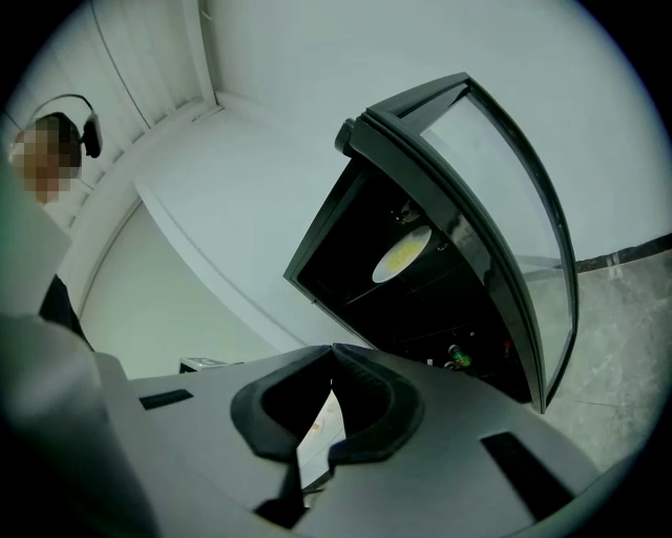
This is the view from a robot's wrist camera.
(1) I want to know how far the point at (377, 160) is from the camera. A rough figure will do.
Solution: Approx. 0.13 m
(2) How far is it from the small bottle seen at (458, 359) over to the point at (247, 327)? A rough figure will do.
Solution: Approx. 1.01 m
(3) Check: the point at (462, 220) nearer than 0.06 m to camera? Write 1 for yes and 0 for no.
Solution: 0
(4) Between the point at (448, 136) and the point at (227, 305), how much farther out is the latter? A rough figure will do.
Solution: Approx. 0.55 m
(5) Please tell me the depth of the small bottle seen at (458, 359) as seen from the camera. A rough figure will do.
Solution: Approx. 0.48 m
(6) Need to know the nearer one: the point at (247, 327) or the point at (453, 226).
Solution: The point at (453, 226)
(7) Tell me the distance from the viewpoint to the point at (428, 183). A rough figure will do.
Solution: Approx. 0.12 m
